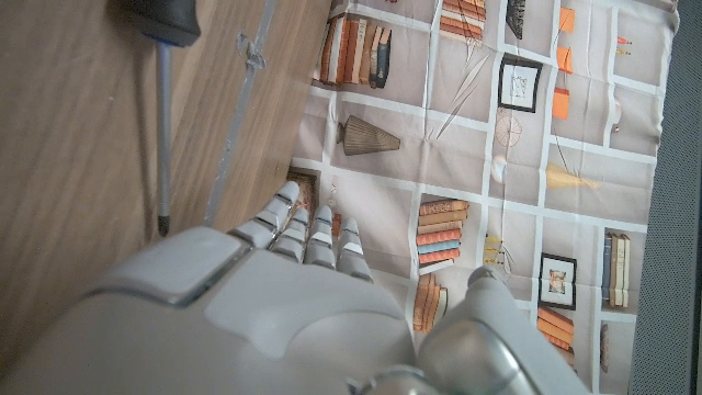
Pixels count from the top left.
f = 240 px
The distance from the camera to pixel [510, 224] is 21.2 inches.
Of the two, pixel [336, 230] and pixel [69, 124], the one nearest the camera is pixel [69, 124].
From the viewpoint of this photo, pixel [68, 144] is 3.8 inches away.
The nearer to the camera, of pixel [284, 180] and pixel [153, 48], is pixel [153, 48].
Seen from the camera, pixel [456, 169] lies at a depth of 20.7 inches.
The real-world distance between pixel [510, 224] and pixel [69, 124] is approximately 25.1 inches.
